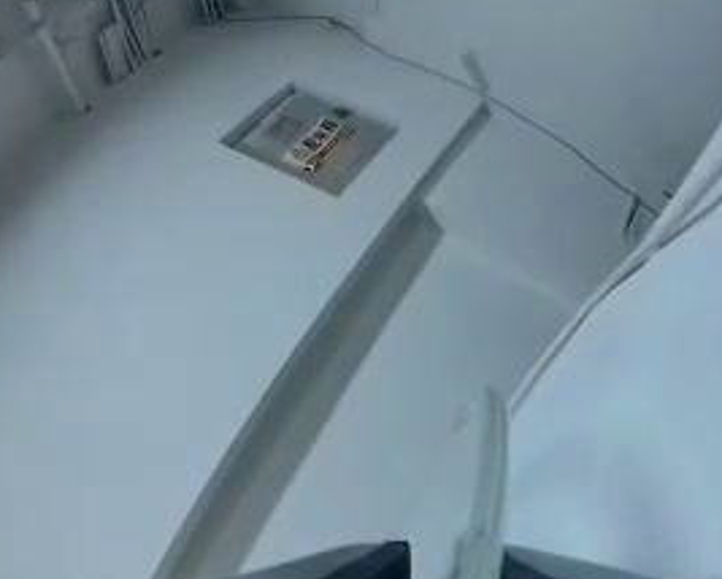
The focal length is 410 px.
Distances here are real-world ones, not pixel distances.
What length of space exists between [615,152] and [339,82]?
118.9 cm

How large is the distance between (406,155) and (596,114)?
0.78 meters

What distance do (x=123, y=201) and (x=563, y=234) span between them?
157.9cm

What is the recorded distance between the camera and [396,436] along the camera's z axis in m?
1.15

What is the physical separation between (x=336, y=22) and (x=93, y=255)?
146.5 centimetres

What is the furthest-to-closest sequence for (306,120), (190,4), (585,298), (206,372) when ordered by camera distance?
(190,4), (306,120), (585,298), (206,372)

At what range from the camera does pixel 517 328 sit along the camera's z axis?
4.263ft

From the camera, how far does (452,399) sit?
3.920ft

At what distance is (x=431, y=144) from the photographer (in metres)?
1.51

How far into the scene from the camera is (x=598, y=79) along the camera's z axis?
4.297 ft

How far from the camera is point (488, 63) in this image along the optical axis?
61.23 inches

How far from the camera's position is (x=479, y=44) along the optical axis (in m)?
1.52

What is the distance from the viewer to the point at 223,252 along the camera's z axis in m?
1.29

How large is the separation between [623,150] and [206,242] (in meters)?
1.59

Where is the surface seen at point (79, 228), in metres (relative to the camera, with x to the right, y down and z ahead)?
(-0.987, -0.230, 1.357)

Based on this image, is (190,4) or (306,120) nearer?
(306,120)

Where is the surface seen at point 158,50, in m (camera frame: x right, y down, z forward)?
(-1.019, -1.174, 1.869)

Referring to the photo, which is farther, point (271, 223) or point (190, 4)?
point (190, 4)

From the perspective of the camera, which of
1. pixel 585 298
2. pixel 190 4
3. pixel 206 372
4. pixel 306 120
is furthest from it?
pixel 190 4

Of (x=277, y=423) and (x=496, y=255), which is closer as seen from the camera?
(x=277, y=423)

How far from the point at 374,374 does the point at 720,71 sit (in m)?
1.55

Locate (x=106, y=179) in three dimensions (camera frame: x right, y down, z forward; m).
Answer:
(-0.950, -0.418, 1.461)

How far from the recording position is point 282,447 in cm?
114.0
